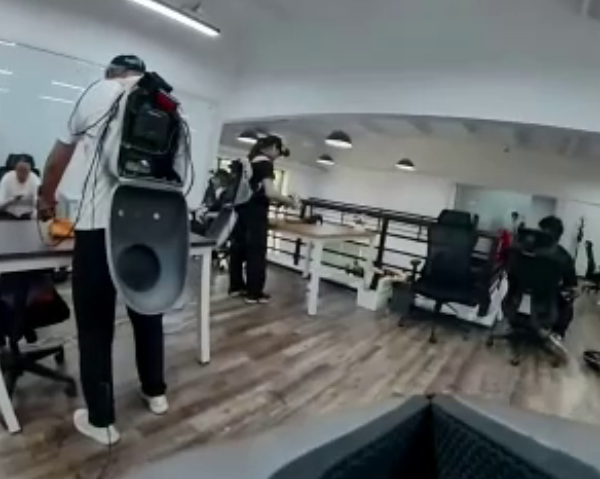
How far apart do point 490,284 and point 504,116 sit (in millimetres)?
1750

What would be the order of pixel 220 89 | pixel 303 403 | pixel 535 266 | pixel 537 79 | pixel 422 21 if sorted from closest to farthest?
1. pixel 303 403
2. pixel 535 266
3. pixel 537 79
4. pixel 422 21
5. pixel 220 89

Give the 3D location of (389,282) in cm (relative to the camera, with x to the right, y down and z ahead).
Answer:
(90.8, 45.8, 315.0)

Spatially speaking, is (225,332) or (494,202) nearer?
(225,332)

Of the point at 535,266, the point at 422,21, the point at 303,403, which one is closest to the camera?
the point at 303,403

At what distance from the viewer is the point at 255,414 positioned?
1.540 m

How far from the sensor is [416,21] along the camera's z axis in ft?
9.803

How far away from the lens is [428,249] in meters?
2.802

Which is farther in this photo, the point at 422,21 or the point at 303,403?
the point at 422,21

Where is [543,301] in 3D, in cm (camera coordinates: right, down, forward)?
(182.9, 50.1, 185.1)

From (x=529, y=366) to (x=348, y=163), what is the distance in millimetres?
4761

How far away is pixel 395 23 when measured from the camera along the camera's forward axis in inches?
124.40

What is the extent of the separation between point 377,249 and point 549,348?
2204 mm

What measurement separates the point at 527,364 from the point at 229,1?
5.505 meters

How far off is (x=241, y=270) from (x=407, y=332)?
1852 millimetres

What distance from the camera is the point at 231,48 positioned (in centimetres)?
482.2

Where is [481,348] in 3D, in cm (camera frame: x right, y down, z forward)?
(147.5, 96.1, 222.1)

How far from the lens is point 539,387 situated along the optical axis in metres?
1.556

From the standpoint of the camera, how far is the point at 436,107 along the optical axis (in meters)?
2.922

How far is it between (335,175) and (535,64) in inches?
163.19

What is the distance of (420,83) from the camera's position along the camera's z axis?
3.032 m

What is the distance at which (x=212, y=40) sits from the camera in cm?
458.6

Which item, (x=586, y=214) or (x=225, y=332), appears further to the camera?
(x=586, y=214)
